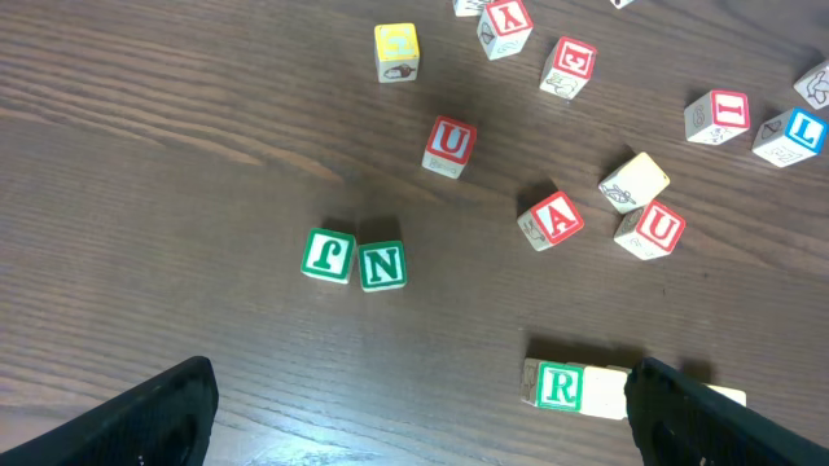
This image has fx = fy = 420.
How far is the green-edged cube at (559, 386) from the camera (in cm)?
26.9
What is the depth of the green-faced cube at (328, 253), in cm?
27.1
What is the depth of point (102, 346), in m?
0.277
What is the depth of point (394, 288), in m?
0.301
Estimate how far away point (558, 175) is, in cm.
33.0
